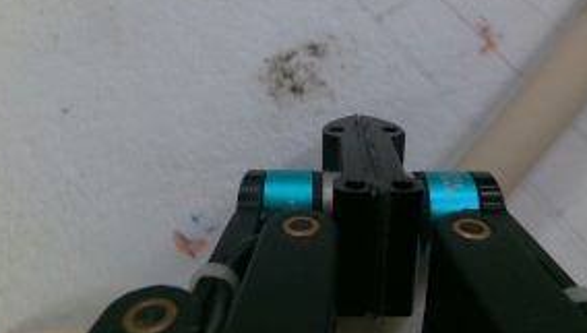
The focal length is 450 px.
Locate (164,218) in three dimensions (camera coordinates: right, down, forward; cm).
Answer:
(-3.3, 1.3, 11.7)

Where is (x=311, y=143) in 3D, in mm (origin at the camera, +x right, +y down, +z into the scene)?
(5, -6, 120)

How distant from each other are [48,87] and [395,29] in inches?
4.10

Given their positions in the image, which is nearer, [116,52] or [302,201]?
[302,201]

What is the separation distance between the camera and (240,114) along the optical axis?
12.5 centimetres

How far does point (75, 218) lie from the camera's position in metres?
0.120

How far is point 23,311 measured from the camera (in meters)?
0.114

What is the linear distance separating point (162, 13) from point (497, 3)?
103mm

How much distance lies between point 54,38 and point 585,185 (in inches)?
6.20

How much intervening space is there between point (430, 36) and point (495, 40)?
0.060ft

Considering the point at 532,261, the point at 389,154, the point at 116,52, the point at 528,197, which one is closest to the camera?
the point at 532,261

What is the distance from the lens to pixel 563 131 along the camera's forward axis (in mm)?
113

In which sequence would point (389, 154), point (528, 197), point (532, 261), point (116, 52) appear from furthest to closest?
point (116, 52), point (528, 197), point (389, 154), point (532, 261)

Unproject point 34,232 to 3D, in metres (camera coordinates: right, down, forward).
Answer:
(-0.067, 0.017, 0.120)

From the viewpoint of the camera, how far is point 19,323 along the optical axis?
11.3 cm

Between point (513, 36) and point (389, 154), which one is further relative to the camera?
point (513, 36)

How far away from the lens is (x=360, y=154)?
0.274 feet

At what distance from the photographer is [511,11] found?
0.127 meters

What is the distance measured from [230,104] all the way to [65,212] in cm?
5.1

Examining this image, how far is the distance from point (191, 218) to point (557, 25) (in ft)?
0.380

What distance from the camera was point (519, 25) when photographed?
125mm

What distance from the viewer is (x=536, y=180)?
0.110 m
